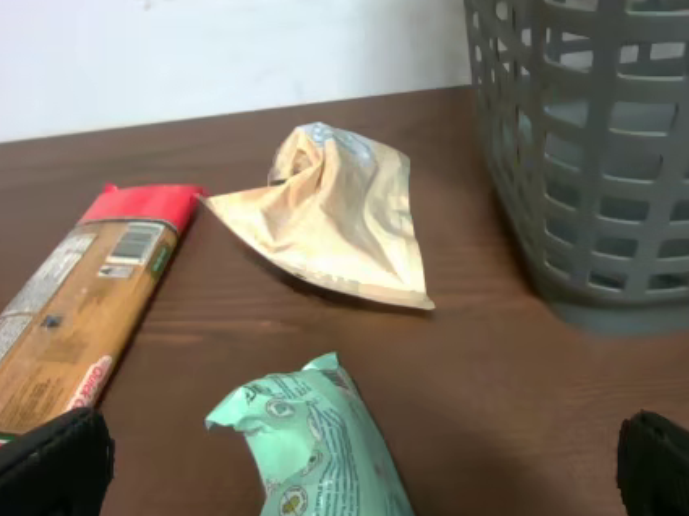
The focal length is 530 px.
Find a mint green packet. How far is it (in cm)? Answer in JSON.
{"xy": [334, 494], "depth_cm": 19.8}
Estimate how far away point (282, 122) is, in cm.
58.2
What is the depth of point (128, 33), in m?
0.557
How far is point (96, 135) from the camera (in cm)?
60.9
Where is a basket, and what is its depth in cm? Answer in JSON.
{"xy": [676, 72], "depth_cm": 19.6}
